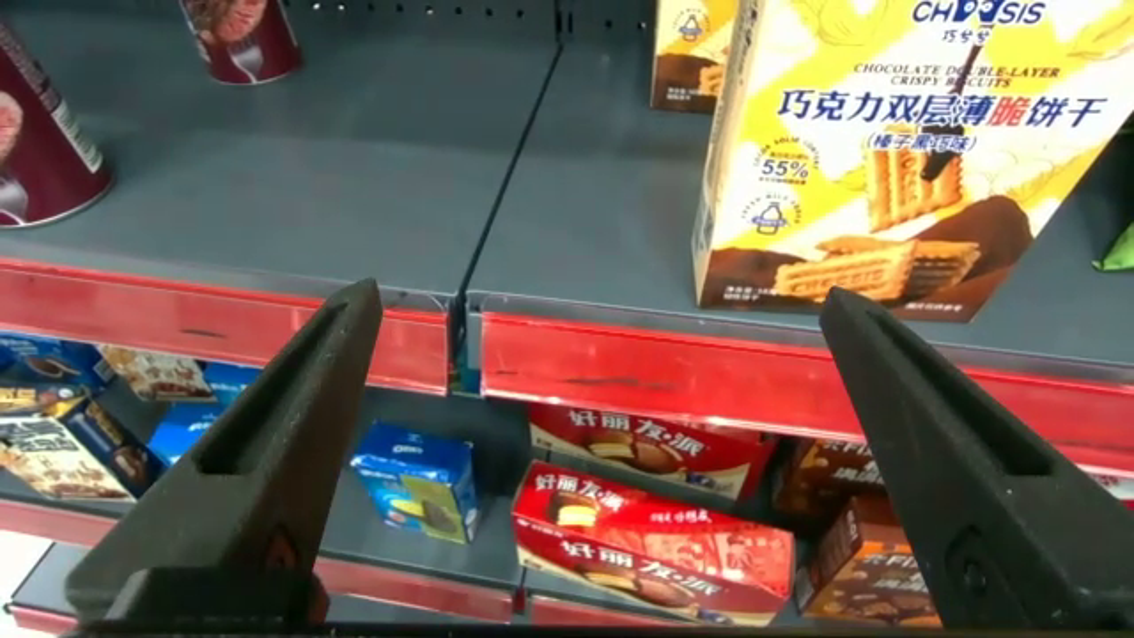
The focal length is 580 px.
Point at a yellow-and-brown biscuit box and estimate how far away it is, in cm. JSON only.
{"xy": [918, 121], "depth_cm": 18.7}
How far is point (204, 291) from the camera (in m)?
0.281
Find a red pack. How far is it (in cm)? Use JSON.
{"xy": [679, 557], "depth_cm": 49.5}
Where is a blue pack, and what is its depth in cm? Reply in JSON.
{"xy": [411, 463], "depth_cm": 53.8}
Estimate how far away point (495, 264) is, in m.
0.281
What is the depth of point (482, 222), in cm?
30.3
